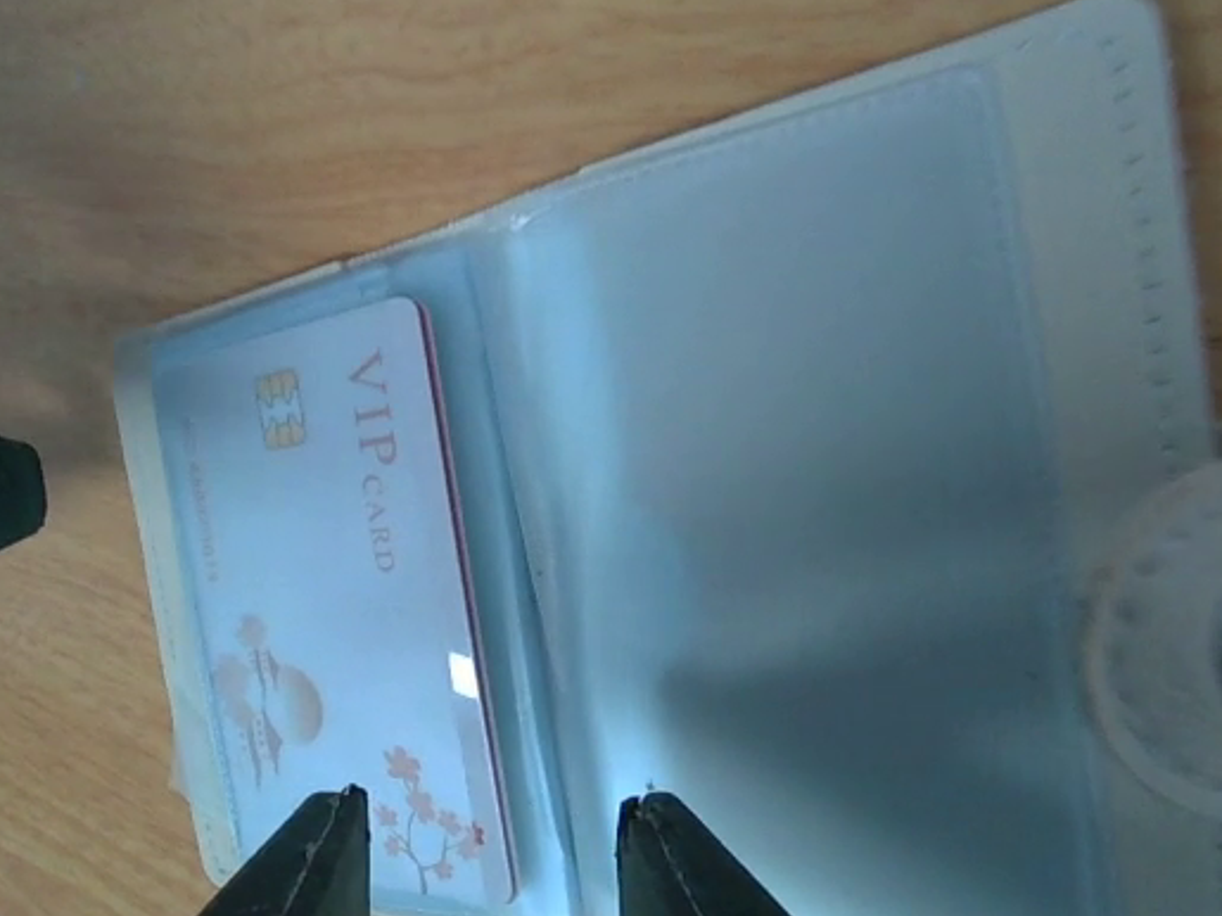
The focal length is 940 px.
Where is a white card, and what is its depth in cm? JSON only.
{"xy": [316, 492], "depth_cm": 13.9}
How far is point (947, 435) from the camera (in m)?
0.097
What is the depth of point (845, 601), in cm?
10.4
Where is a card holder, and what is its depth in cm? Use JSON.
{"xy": [822, 380], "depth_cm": 10.3}
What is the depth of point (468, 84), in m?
0.128
